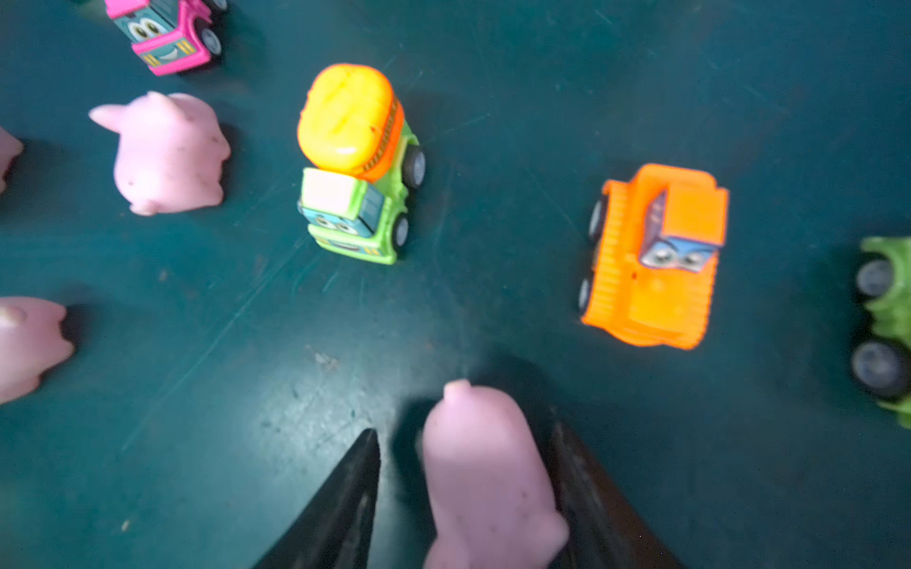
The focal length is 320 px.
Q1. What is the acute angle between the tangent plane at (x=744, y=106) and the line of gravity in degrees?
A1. 90

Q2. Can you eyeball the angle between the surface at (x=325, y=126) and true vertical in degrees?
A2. 87

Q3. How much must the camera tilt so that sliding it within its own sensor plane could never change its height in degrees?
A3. 12

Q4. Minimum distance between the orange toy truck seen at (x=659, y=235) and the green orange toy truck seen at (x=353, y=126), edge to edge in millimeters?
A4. 57

